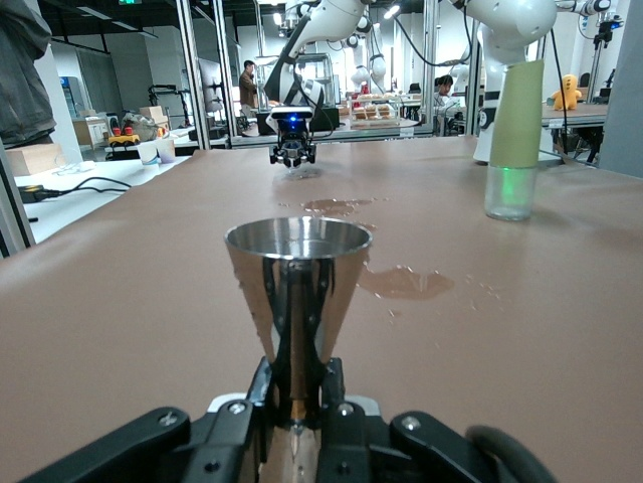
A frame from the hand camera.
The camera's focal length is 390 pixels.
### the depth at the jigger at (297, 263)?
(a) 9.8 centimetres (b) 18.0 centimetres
a

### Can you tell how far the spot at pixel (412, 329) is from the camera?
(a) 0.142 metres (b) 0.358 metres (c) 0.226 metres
b

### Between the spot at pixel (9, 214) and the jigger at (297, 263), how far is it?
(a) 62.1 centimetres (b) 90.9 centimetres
a

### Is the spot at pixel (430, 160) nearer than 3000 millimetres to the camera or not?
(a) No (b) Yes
b

